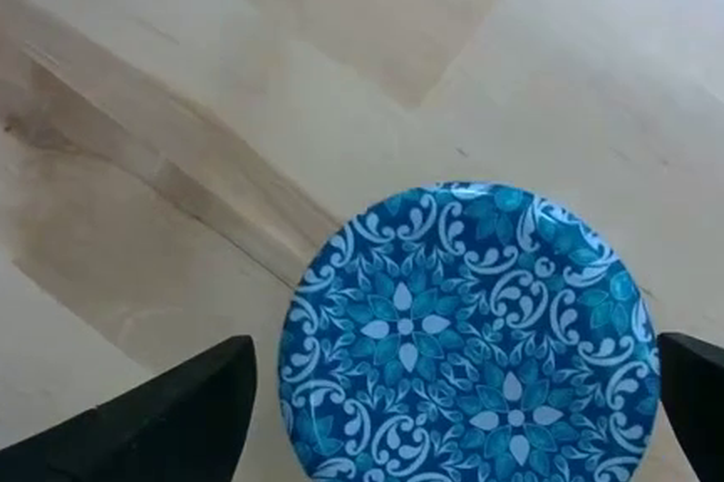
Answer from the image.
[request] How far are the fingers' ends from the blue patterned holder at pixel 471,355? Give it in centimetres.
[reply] Close to 2.3 centimetres.
